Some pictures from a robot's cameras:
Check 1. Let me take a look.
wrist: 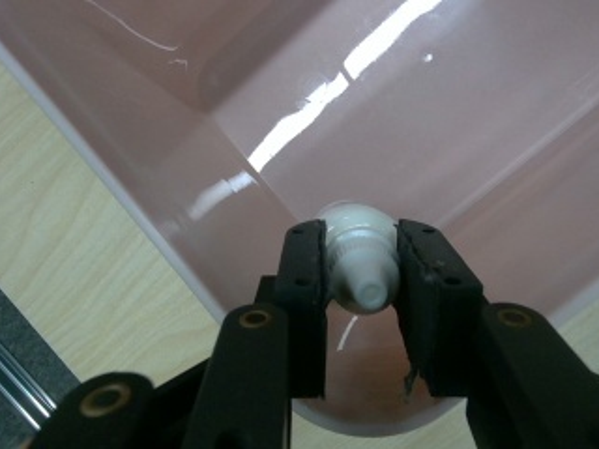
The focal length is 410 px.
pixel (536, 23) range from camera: 18.9 cm.
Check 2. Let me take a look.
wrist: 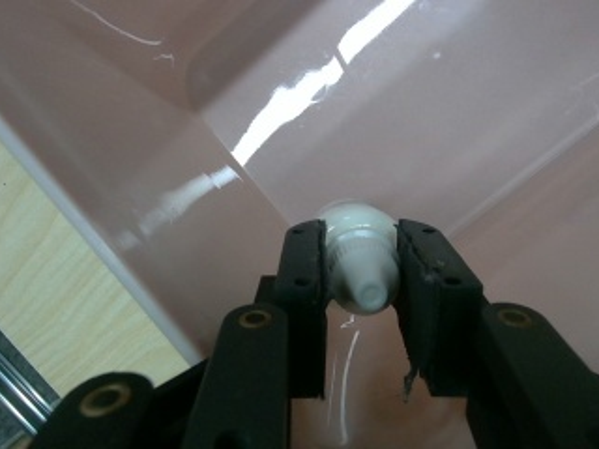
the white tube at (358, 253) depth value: 8.8 cm.
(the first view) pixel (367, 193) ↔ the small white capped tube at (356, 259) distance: 12.3 cm.
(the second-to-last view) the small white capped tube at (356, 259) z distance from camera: 9.0 cm.
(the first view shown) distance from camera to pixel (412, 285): 8.3 cm.
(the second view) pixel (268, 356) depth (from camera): 6.0 cm.
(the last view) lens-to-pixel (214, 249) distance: 10.7 cm.
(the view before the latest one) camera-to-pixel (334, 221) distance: 10.0 cm.
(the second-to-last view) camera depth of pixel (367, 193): 20.8 cm.
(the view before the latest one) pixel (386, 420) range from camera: 7.4 cm.
